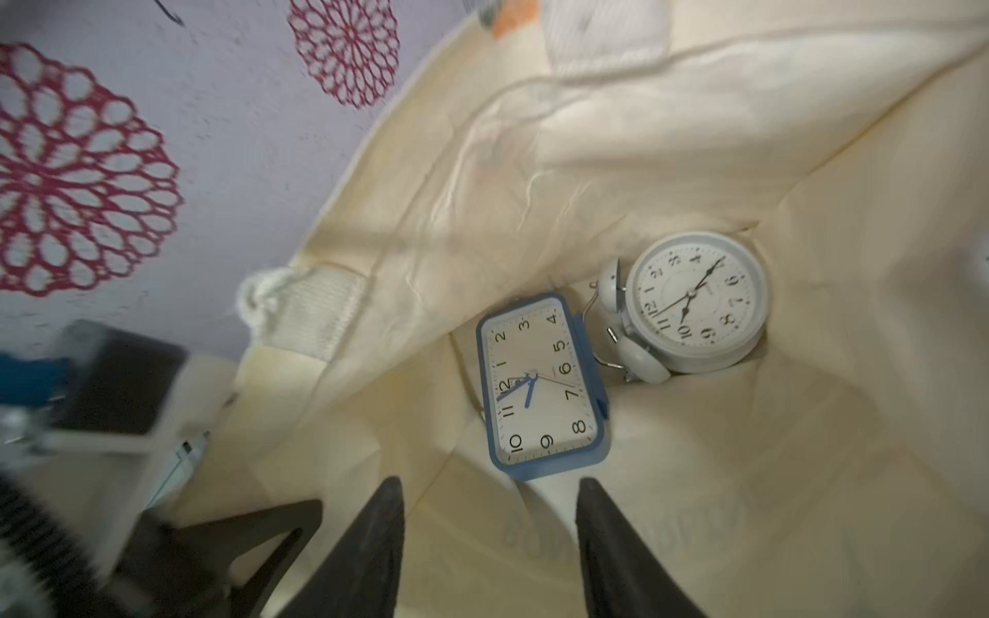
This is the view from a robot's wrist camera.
If I poke the right side of the light blue square clock at (541,378), as seen in the image, does it move closer to the white round alarm clock at (692,307)? no
From the camera's view, to catch the light blue square clock at (541,378) before it topples sideways into the white round alarm clock at (692,307), put the support on its left or right side? right
